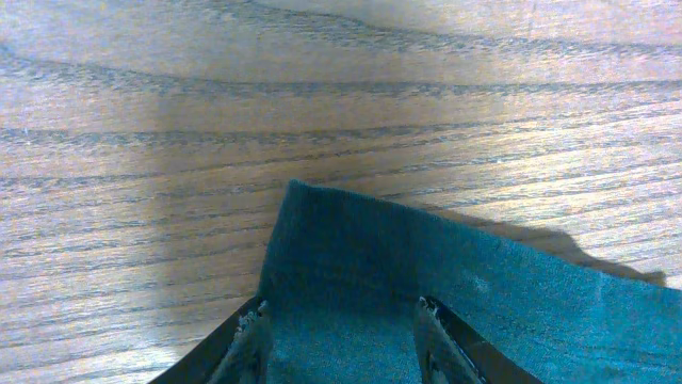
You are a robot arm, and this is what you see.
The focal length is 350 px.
- Please report the left/right offset of the fabric at (x=583, y=324) from the gripper. Round it.
- right 7 centimetres
- wrist cam says up or down from the tool axis for the fabric at (x=583, y=324)?
- down
